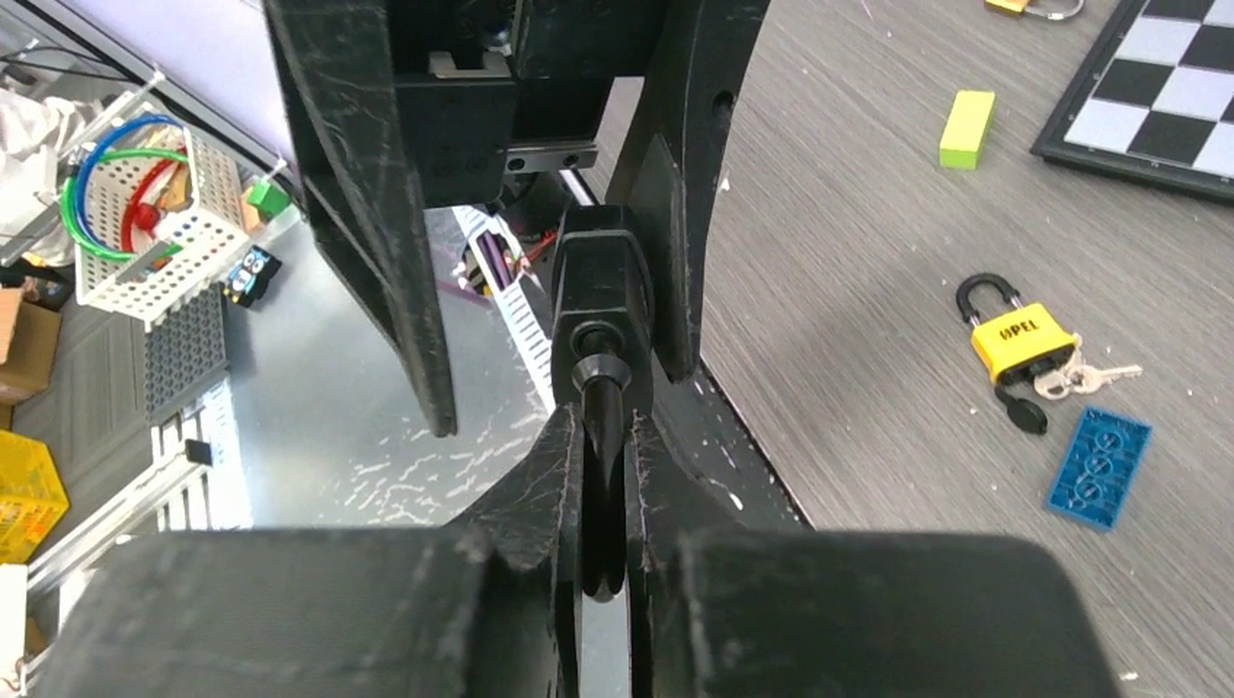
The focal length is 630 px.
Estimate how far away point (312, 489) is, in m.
0.60
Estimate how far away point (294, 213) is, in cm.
77.0
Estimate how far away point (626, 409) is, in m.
0.15
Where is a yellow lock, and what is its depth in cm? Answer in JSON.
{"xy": [1022, 341], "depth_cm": 38.2}
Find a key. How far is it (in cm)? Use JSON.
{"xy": [1090, 378], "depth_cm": 38.2}
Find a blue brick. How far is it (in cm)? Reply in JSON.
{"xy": [1090, 490], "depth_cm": 35.6}
